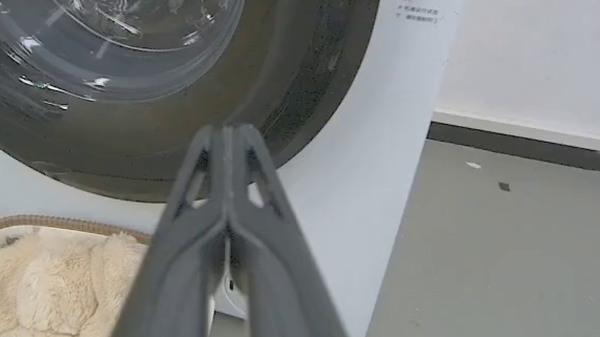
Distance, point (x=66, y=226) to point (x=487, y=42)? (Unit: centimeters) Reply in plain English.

The distance separating point (x=66, y=226) and point (x=487, y=42) is roughly 72.5 cm.

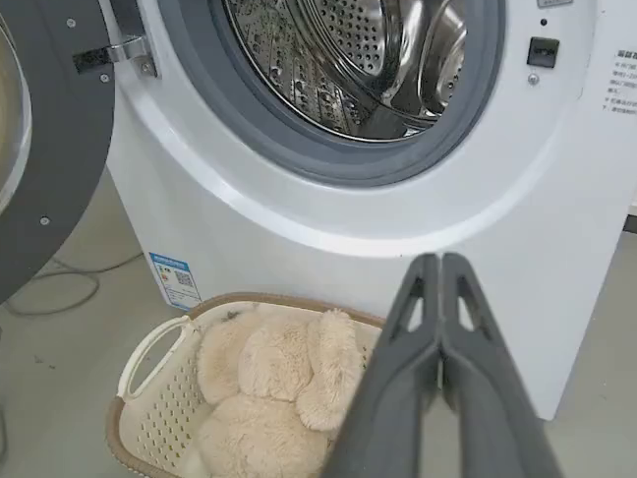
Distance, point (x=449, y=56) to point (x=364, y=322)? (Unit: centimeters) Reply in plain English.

The distance separating point (x=449, y=56) and point (x=364, y=322) is roughly 45.5 cm.

